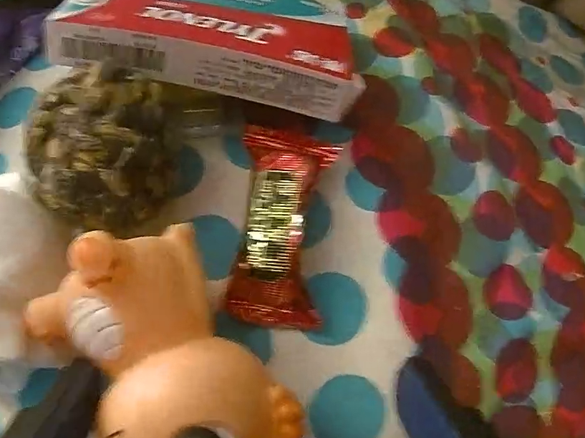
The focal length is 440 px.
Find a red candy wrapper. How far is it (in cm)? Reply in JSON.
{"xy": [275, 230], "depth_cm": 13.1}
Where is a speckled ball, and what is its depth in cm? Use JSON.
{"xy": [99, 146], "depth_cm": 11.3}
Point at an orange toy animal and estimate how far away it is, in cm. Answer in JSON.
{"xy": [180, 381], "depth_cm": 9.2}
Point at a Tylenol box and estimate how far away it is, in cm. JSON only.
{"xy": [208, 40], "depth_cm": 12.7}
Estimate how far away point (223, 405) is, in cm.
9.0
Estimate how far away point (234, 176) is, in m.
0.160
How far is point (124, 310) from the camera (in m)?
0.100
